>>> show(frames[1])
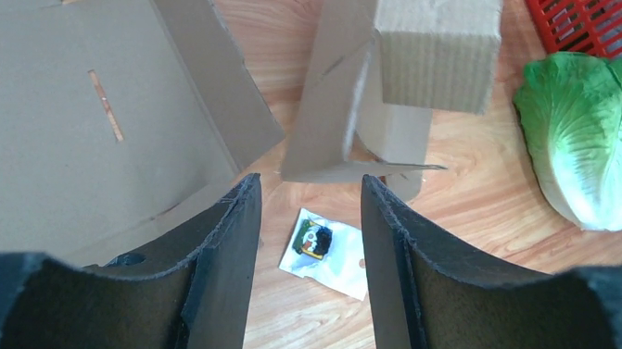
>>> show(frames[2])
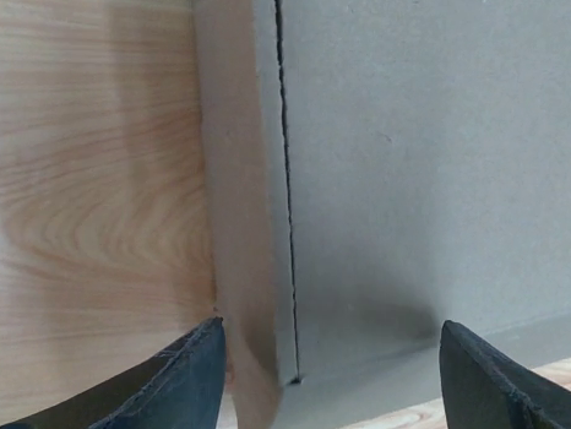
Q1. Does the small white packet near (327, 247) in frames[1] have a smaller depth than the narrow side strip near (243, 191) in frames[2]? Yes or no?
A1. No.

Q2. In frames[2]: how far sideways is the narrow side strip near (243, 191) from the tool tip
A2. 22 mm left.

